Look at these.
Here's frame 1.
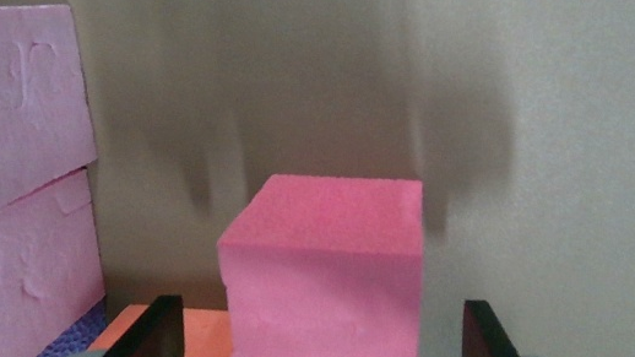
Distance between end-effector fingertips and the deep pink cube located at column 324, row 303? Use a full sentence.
The distance from the fingertips to the deep pink cube located at column 324, row 303 is 34 millimeters.
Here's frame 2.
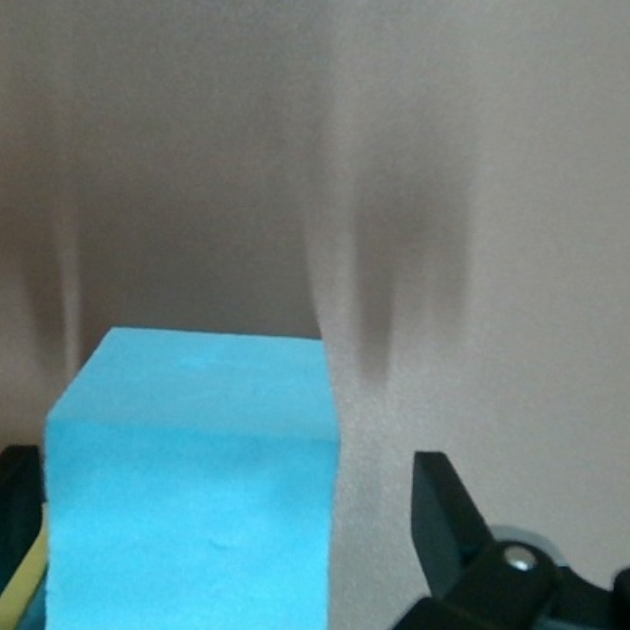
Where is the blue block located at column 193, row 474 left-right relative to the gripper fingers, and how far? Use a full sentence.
The side offset from the fingertips to the blue block located at column 193, row 474 works out to 4 millimeters to the left.
